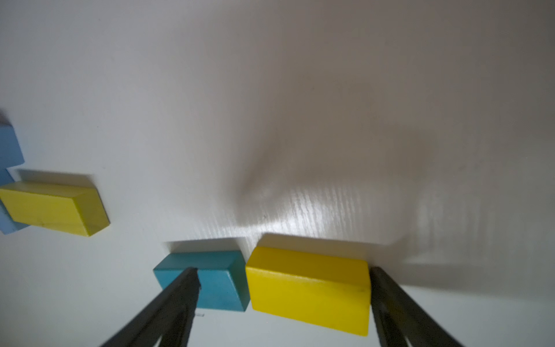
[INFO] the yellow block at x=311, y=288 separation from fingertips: 0.015 m.
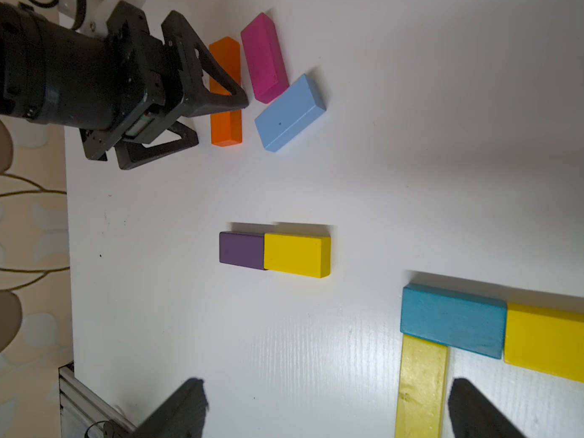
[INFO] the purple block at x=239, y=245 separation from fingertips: 0.190 m.
